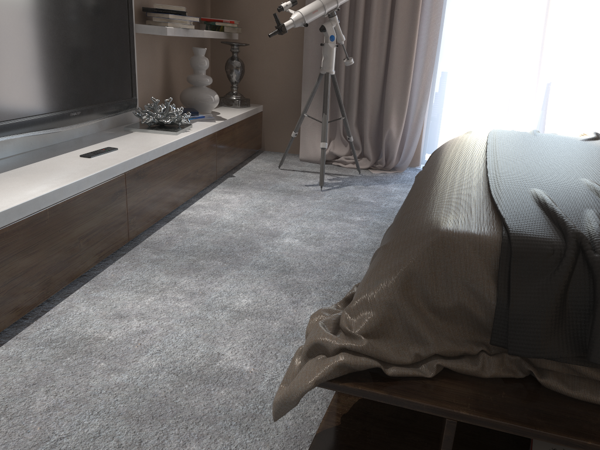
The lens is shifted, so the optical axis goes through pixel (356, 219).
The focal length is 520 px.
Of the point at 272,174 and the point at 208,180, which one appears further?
the point at 272,174

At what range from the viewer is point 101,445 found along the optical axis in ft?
3.98

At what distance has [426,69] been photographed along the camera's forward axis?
3.99 meters

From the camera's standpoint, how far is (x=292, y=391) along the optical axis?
3.63 feet

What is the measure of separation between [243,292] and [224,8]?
296cm

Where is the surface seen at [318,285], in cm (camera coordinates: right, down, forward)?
(-16, 27, 211)

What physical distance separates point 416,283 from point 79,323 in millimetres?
1183

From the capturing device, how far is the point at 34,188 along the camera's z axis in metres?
1.74

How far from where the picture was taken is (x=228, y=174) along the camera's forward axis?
142 inches

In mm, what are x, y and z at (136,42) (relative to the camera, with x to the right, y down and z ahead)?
(-1301, -1050, 3052)

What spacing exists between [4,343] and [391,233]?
3.98 ft

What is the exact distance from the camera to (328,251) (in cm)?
246

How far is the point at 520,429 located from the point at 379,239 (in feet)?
5.54

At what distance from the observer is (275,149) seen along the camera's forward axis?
14.6 feet

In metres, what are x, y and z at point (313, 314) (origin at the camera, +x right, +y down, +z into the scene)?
(-0.11, 0.24, 1.30)

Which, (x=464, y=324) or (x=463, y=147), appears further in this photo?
(x=463, y=147)

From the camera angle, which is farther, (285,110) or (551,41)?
(285,110)

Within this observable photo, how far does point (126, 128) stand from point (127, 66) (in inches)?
13.2

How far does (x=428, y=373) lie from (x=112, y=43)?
2.22 metres

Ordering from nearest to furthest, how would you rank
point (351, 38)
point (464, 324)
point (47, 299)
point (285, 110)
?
point (464, 324) < point (47, 299) < point (351, 38) < point (285, 110)

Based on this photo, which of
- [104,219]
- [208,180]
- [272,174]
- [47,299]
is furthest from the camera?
[272,174]

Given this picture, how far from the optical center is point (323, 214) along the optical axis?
2.98 metres

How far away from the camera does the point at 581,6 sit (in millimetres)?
3841
